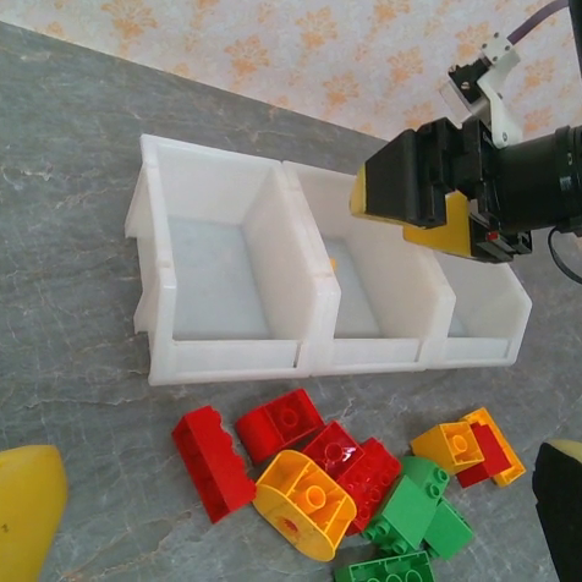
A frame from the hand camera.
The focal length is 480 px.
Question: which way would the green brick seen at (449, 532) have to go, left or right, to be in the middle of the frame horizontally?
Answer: Left

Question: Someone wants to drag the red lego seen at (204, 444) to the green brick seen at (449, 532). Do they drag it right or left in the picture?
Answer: Right

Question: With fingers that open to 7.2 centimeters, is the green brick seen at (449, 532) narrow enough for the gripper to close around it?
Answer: Yes

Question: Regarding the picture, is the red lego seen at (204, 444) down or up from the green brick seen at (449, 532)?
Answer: Up

